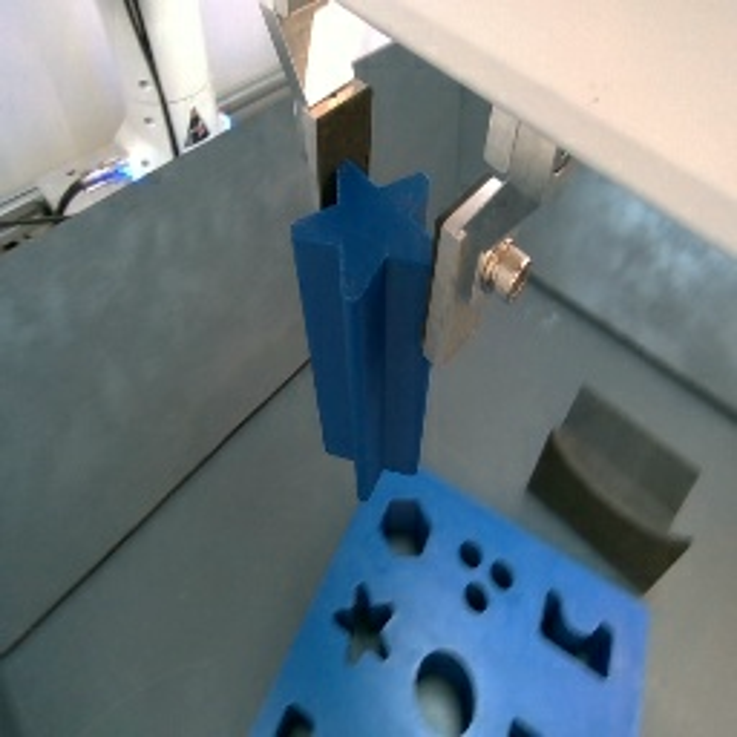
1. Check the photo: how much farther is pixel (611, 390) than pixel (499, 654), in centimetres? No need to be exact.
About 20 cm further away.
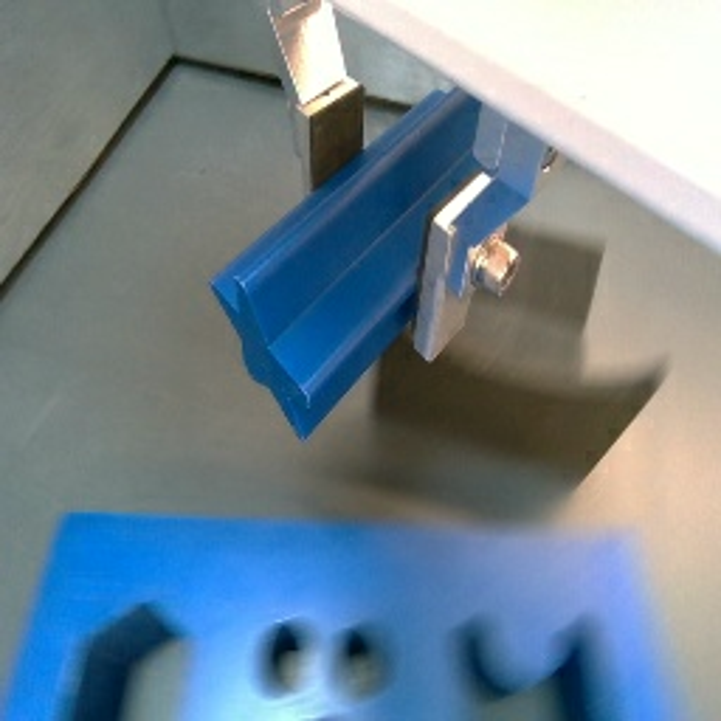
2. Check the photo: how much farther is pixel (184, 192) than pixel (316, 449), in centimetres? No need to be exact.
About 9 cm further away.
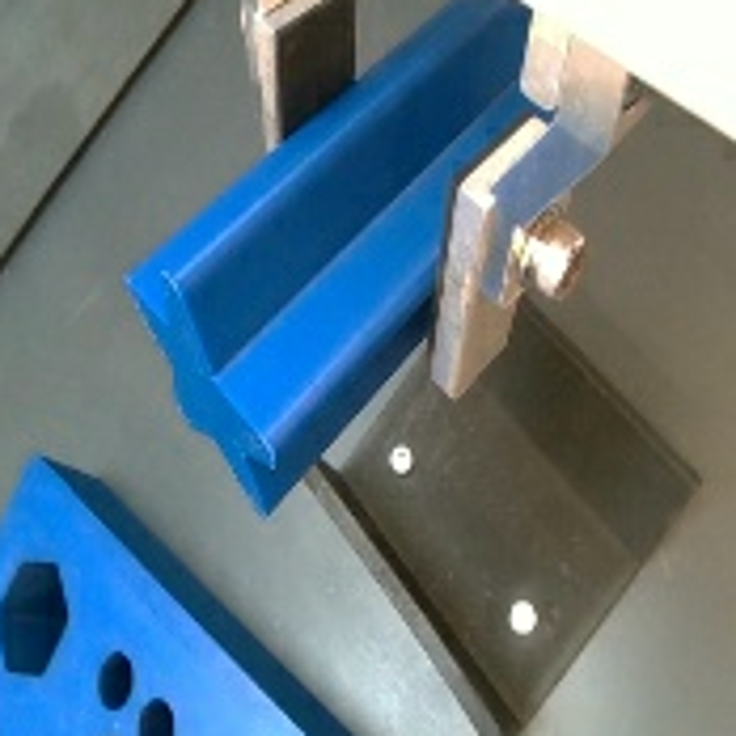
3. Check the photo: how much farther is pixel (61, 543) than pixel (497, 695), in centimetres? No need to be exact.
About 4 cm further away.
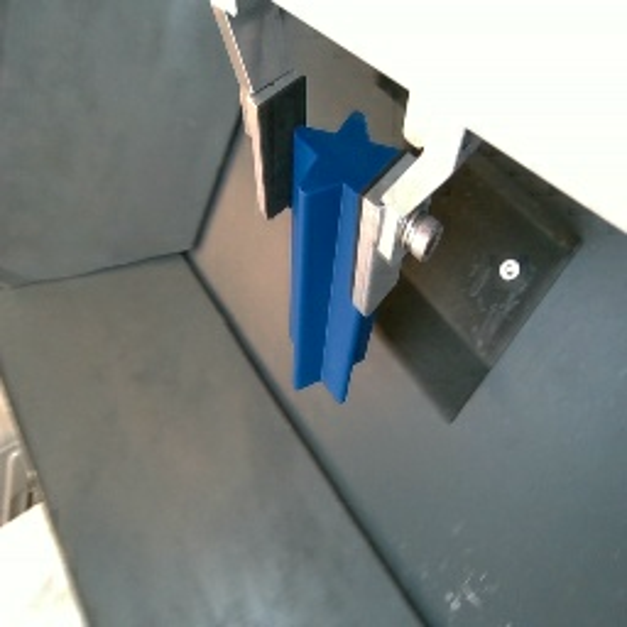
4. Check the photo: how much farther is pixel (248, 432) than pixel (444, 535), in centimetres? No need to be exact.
About 7 cm further away.
